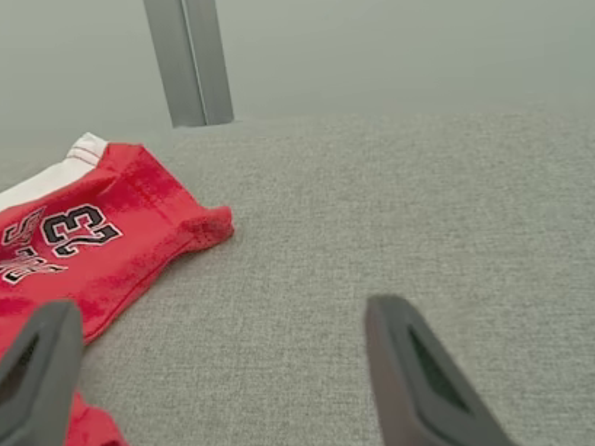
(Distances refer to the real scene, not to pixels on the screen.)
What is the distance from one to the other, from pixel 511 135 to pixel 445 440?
32.9cm

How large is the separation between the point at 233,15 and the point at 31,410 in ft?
2.299

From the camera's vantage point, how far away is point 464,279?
28.6cm

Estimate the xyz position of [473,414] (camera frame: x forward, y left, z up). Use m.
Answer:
(0.089, -0.021, -0.023)

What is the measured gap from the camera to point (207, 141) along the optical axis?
1.437 ft

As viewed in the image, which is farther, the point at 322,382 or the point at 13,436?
the point at 322,382

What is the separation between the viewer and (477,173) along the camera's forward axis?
359mm

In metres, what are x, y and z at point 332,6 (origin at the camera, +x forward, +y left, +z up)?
(0.728, -0.032, 0.212)

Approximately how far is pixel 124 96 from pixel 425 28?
1.067ft

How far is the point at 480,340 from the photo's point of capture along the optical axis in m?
0.257

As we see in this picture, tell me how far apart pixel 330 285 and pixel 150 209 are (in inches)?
4.35

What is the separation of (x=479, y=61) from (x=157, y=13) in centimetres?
32.6

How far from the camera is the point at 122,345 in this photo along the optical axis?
271 millimetres

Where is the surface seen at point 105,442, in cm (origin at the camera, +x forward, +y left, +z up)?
(17.4, 4.8, -5.6)

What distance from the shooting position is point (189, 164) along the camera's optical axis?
1.343 feet

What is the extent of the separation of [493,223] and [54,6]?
593mm

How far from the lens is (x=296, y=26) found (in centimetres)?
74.1

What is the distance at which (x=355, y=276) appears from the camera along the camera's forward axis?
0.293 meters

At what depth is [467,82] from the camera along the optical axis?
2.487 feet

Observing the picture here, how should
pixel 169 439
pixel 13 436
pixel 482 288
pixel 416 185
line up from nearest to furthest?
1. pixel 13 436
2. pixel 169 439
3. pixel 482 288
4. pixel 416 185

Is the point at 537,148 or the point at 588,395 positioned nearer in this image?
the point at 588,395

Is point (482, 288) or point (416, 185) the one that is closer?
point (482, 288)

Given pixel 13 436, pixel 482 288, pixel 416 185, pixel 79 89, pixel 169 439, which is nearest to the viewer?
pixel 13 436
